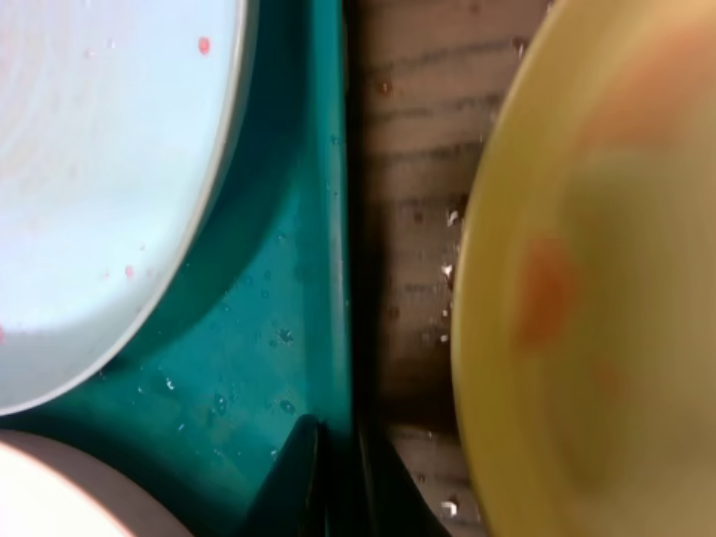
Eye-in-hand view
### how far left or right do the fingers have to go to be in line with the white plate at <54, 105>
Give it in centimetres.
left: 6.4 cm

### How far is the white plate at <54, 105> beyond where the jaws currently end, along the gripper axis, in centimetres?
4.2 cm

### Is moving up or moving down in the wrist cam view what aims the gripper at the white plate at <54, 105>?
up

